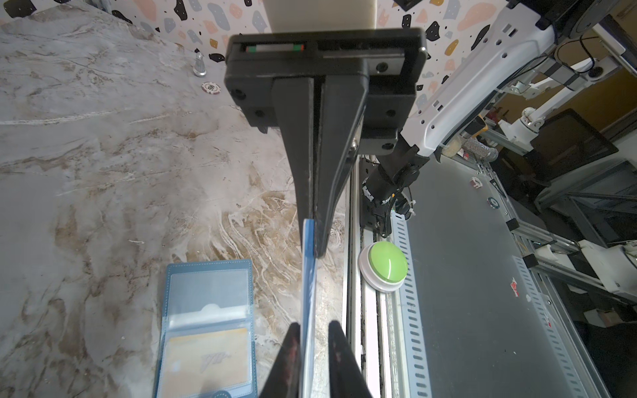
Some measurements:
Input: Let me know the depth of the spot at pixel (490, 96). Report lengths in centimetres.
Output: about 32.1 centimetres
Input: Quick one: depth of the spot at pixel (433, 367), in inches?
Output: about 13.8 inches
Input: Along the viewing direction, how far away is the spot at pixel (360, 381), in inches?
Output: about 2.5 inches
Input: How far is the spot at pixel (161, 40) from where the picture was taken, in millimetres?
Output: about 545 millimetres
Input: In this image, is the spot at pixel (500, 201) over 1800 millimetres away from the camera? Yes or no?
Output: no
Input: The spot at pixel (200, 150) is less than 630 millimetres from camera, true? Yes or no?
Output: yes
